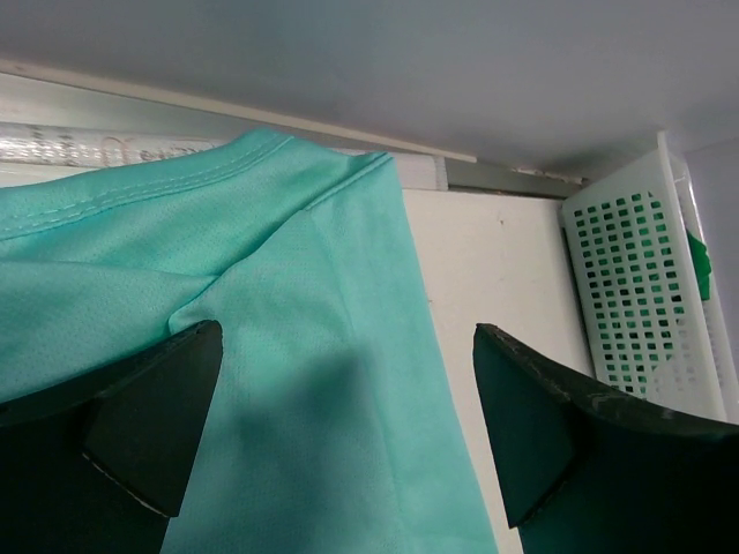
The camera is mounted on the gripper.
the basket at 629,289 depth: 412 mm.
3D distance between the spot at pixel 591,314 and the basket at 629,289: 47 mm.
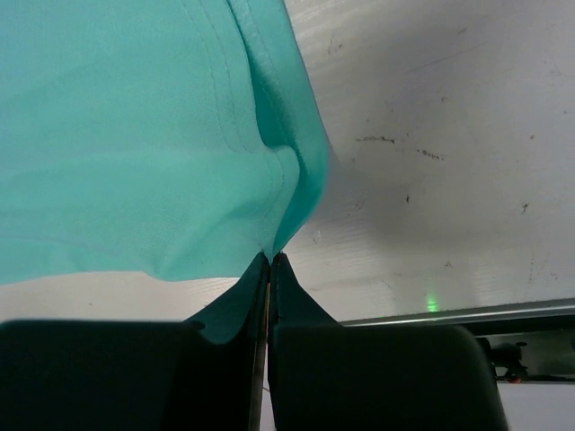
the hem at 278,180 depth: 156 mm.
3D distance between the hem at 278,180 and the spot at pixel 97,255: 146 mm.
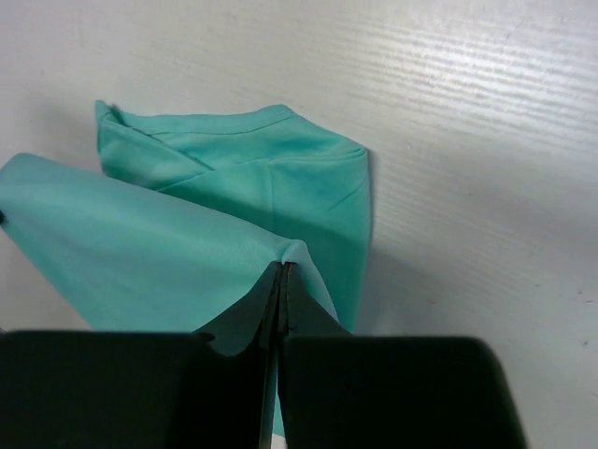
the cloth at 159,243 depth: 187 mm.
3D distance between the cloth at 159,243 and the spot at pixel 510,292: 190 mm.
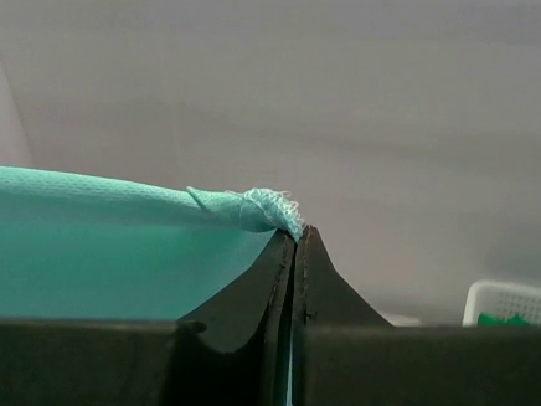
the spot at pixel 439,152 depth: 741 mm.
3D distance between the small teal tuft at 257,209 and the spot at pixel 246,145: 744 mm.
